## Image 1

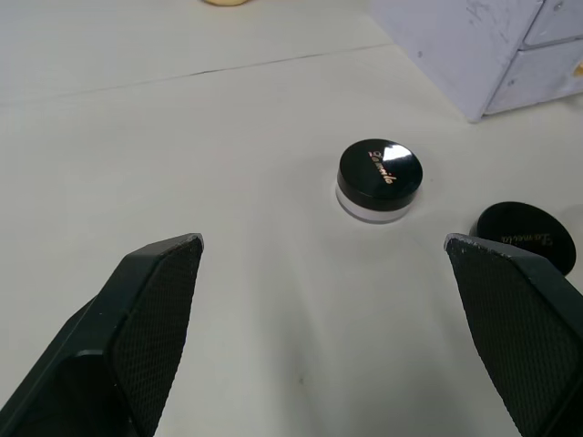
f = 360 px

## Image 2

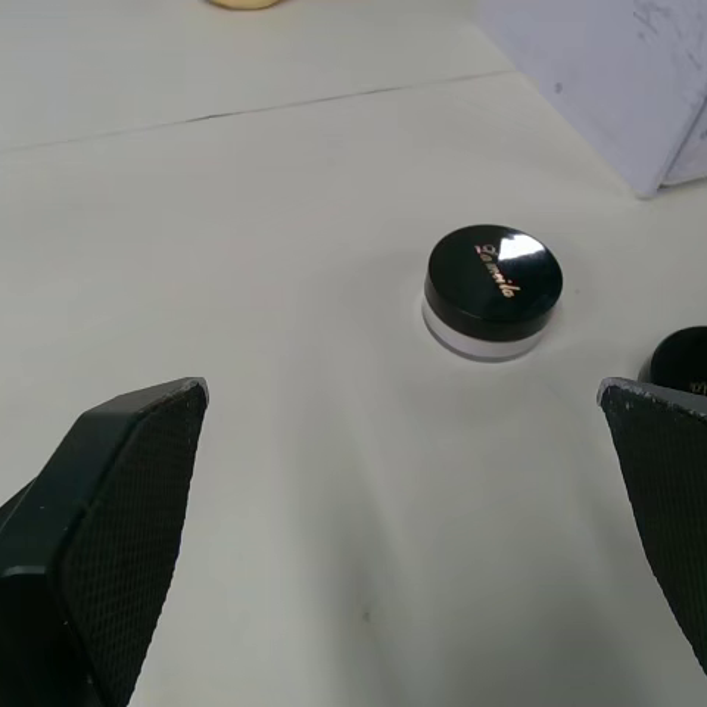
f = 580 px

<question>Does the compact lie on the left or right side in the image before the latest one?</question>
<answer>right</answer>
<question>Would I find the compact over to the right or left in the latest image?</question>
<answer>right</answer>
